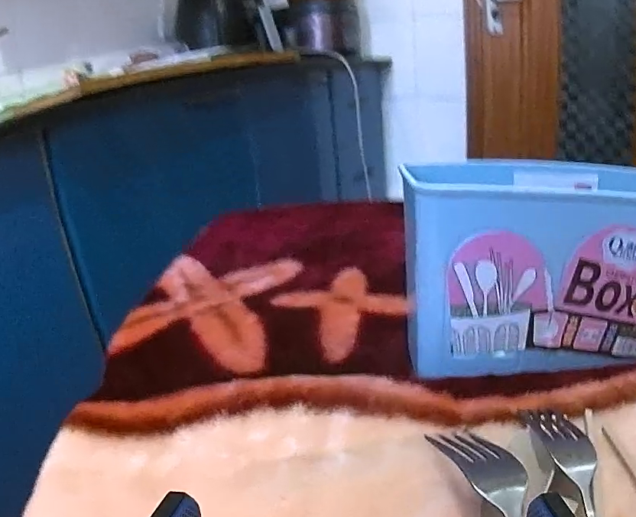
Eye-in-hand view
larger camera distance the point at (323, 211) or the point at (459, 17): The point at (459, 17)
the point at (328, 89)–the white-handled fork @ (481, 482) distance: 122.4 centimetres
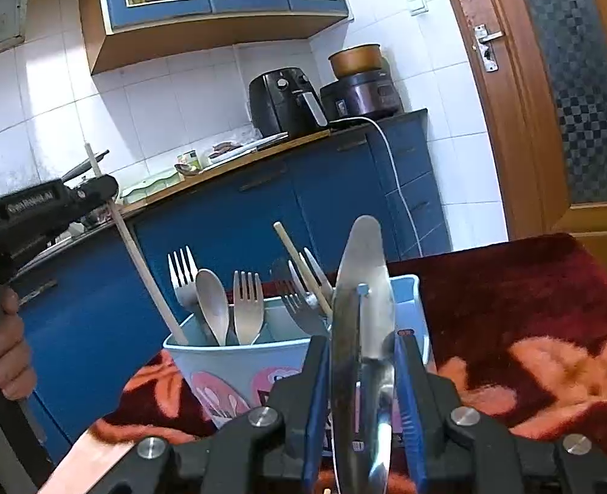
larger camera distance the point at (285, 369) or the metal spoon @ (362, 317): The point at (285, 369)
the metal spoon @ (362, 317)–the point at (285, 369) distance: 11.7 centimetres
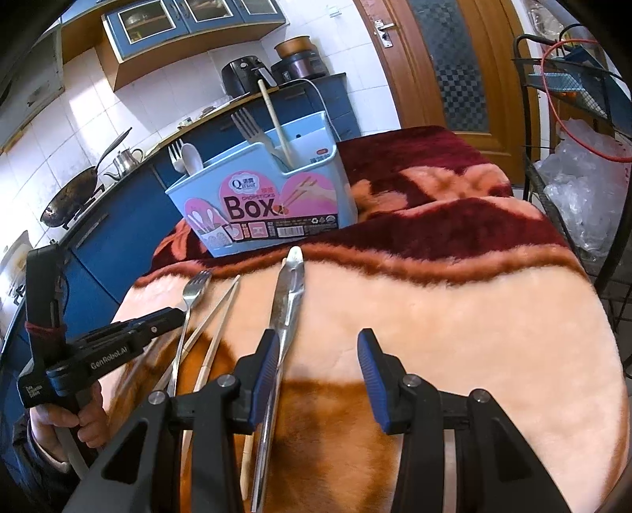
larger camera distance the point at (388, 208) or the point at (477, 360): The point at (388, 208)
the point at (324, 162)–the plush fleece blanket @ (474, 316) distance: 16.2 centimetres
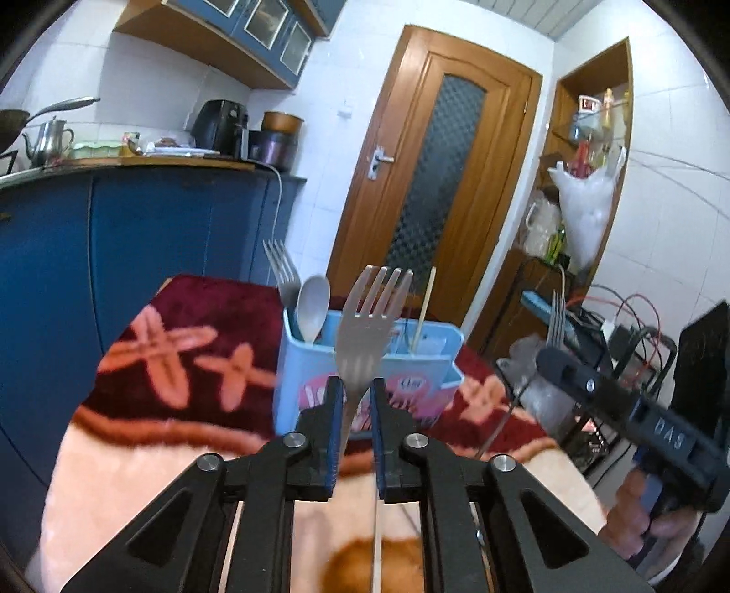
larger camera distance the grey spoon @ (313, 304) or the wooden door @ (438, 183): The wooden door
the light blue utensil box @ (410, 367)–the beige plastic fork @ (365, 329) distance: 13.3 centimetres
